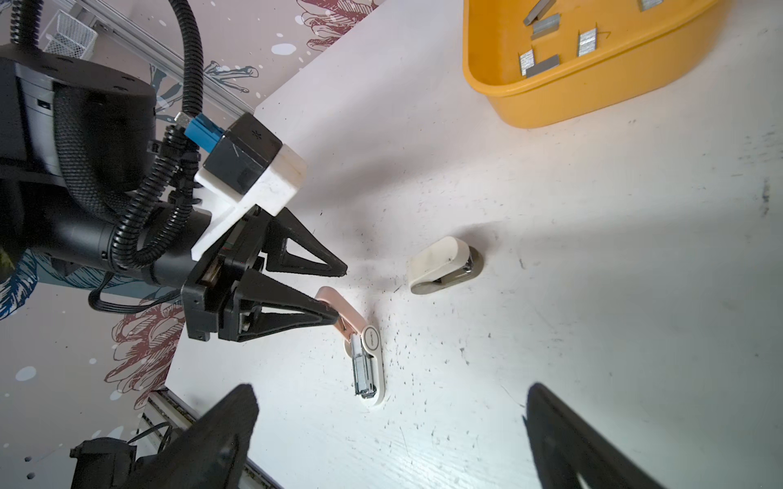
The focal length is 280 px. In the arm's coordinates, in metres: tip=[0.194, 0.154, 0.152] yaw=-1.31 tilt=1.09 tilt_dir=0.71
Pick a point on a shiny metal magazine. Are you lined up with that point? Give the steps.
Shiny metal magazine: at (362, 372)
Spot straight below the gripper: (516, 389)
Offset right in the picture ≈ -0.132 m
Offset up in the picture ≈ 0.013 m
Picture right, in the arm's axes = (cos(yaw), sin(yaw)) = (cos(-1.31), sin(-1.31)) = (0.258, -0.966)
Picture up, in the arm's axes = (-sin(yaw), cos(yaw)) = (0.966, 0.258)
Move = offset right × picture right + offset up × picture up = -0.132 × (0.258, -0.966) + 0.013 × (0.966, 0.258) = (-0.021, 0.131) m
New position = tip + move = (0.194, 0.154) + (-0.021, 0.131) = (0.173, 0.285) m
Length of the move = √((-0.021)² + 0.131²) = 0.133 m
Lined up (within 0.02 m)? 0.133 ≥ 0.02, so no
